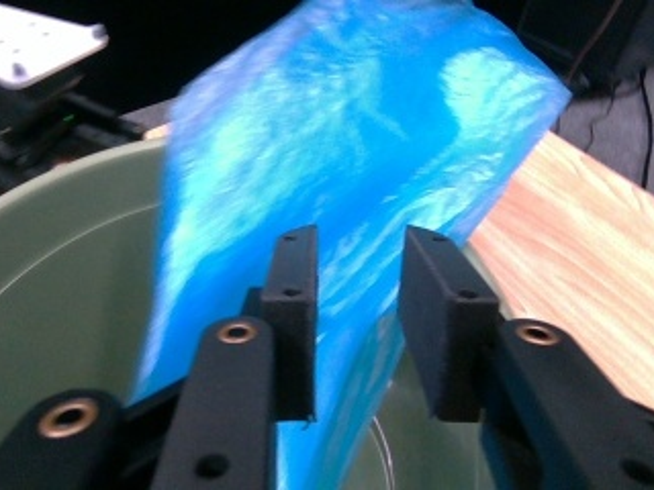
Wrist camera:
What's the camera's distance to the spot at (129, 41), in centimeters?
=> 119
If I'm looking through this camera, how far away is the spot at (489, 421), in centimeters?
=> 7
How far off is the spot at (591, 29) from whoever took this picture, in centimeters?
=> 136
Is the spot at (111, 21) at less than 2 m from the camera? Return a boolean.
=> true
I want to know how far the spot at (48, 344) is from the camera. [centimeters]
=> 20
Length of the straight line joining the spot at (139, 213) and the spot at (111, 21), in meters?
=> 1.19
